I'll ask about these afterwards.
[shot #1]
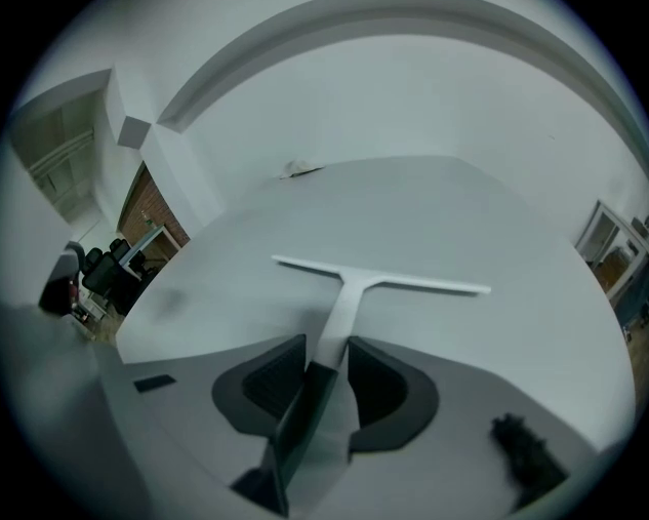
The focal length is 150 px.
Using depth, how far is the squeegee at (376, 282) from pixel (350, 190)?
roughly 305 millimeters
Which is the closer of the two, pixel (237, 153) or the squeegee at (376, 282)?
the squeegee at (376, 282)
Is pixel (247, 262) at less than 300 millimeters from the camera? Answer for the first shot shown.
yes
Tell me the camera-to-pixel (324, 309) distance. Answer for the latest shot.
roughly 155 millimeters
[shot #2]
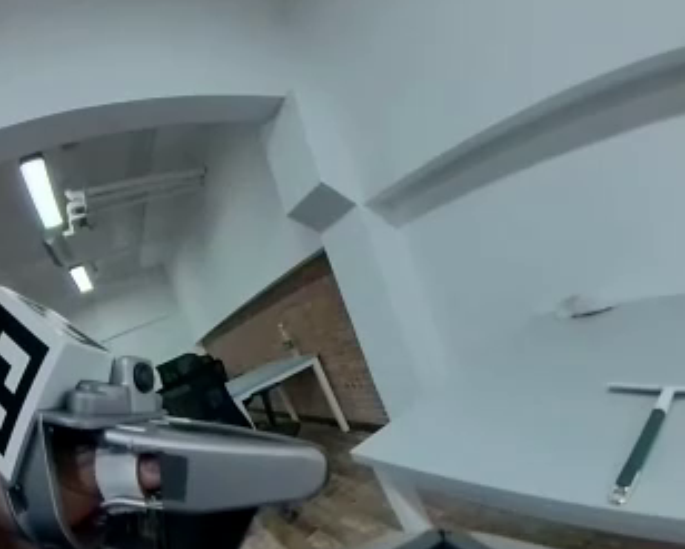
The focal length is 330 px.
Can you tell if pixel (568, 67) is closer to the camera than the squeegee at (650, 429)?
no
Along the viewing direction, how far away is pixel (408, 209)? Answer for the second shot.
roughly 1658 millimeters
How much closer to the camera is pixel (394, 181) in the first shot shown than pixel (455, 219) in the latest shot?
1080 millimeters
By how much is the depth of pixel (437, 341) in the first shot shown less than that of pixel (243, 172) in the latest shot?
2600 millimeters
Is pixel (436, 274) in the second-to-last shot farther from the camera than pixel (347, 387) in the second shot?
no
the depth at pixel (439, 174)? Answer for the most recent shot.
roughly 1462 millimeters
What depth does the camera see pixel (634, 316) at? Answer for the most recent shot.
roughly 723 millimeters
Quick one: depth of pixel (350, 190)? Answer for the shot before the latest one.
roughly 377 millimeters
